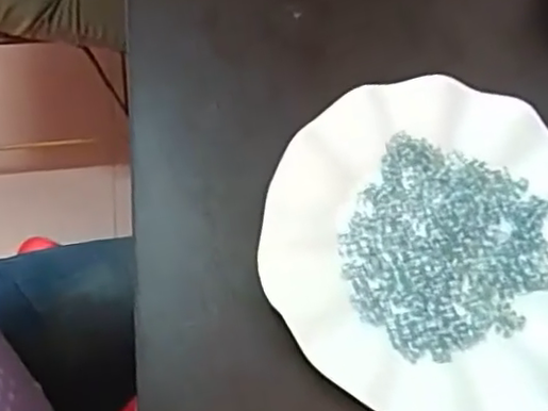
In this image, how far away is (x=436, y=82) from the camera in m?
0.39

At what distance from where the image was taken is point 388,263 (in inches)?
14.42

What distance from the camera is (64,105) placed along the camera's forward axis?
100.7cm

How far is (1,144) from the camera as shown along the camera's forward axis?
3.346ft

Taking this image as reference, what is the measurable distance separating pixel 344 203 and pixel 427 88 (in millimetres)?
82

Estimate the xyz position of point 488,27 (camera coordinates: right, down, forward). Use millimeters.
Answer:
(144, -120, 455)

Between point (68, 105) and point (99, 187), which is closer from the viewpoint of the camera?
point (68, 105)

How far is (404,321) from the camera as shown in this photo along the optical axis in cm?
35.7

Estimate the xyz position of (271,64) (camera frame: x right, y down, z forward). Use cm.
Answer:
(-0.1, -8.8, 41.1)

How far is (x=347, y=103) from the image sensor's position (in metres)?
0.38

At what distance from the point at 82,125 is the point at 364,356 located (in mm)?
784

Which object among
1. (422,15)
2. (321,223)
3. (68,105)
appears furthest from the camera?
(68,105)

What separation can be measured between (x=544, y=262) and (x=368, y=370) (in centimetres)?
11.4

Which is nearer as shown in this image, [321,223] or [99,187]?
[321,223]

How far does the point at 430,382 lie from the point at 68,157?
87.4 cm

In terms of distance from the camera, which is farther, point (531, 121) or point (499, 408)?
point (531, 121)

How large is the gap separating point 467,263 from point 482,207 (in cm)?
3.5

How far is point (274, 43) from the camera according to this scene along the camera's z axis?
41.5 centimetres

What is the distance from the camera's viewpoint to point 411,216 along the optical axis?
1.235ft

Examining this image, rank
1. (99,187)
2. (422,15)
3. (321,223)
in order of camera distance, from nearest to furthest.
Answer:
(321,223) < (422,15) < (99,187)

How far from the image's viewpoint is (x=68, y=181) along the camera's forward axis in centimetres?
110.9

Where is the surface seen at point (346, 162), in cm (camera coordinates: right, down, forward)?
(4.0, -2.4, 37.7)

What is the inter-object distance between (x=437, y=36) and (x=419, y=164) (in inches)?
4.41
